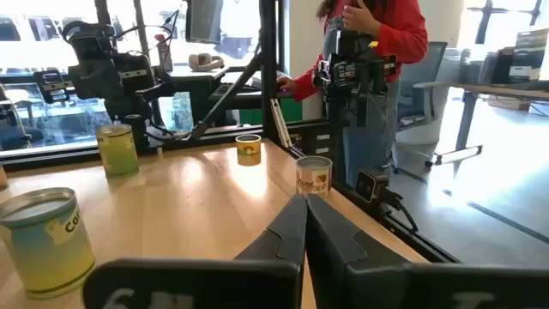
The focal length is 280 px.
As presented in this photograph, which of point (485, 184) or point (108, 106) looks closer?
point (108, 106)

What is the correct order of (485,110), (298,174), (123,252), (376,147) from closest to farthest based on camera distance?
(123,252) → (298,174) → (376,147) → (485,110)

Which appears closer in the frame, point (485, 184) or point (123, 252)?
point (123, 252)

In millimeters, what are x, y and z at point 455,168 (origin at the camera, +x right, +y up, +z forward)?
(1809, -118, 2781)

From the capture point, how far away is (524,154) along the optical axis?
295.9 cm

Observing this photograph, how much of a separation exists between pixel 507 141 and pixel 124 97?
4046 mm

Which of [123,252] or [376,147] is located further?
[376,147]

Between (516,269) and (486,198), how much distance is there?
108.32 inches

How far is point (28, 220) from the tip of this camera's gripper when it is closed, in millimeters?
300

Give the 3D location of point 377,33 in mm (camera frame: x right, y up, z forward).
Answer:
(315, 383, 860)

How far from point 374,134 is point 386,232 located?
65.8cm

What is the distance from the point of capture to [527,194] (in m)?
2.242

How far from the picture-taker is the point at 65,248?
295 mm

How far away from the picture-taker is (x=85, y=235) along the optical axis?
319 millimetres

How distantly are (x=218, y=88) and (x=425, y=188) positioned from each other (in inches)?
81.57

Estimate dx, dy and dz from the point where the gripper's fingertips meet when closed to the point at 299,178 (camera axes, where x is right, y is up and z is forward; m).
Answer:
(0.030, -0.018, 0.375)

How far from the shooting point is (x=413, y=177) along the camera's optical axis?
2.678m

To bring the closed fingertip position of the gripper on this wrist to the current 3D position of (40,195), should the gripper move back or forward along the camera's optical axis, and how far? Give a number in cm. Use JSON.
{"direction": "forward", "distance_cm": 19.8}

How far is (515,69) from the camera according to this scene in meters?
2.141

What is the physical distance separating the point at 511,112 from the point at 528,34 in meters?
2.028

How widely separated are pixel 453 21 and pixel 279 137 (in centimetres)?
287.8

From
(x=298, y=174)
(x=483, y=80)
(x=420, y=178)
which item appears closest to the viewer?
(x=298, y=174)

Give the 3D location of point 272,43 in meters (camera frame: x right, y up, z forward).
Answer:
(-0.012, 0.307, 0.748)

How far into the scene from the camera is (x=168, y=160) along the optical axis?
67.3 cm

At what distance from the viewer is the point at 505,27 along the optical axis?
2.862m

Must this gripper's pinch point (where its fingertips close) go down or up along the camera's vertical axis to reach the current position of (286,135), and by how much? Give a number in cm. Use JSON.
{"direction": "up", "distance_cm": 7.8}

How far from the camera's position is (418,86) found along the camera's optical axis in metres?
2.683
